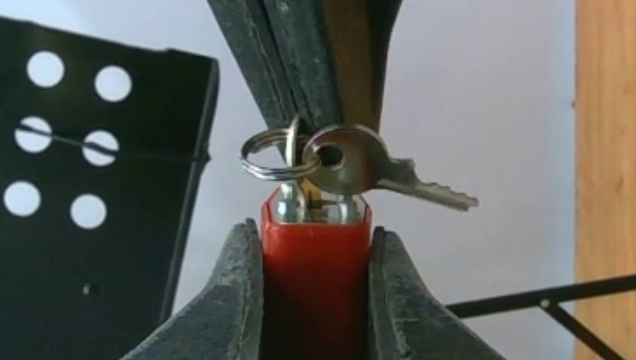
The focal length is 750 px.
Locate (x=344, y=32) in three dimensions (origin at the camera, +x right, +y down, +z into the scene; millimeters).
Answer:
(5, -25, 125)

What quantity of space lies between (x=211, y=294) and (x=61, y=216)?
1.360ft

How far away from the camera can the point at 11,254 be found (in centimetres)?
49.4

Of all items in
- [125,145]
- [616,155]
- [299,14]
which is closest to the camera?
[299,14]

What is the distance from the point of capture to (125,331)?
0.509 metres

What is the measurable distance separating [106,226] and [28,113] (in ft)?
0.287

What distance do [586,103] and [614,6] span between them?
0.113 meters

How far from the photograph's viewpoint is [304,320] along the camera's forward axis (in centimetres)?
12.1

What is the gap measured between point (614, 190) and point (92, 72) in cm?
54.4

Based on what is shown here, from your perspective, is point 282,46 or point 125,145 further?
point 125,145

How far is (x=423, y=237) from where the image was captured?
2.722 feet

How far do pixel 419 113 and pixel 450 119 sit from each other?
38 mm

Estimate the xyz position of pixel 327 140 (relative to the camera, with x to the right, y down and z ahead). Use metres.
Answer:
(0.002, -0.007, 0.125)

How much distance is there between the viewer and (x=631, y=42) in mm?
787

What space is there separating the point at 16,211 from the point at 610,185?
579 mm

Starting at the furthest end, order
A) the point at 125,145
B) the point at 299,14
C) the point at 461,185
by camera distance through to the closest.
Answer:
the point at 461,185 → the point at 125,145 → the point at 299,14

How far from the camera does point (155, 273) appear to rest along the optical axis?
50.2cm

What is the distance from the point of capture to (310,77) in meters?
0.122

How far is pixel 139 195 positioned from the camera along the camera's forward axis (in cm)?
49.3

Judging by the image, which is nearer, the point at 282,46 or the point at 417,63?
the point at 282,46

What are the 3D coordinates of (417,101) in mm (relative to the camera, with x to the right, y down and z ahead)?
(116, -91, 870)

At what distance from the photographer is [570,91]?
913 mm

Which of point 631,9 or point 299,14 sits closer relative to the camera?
point 299,14
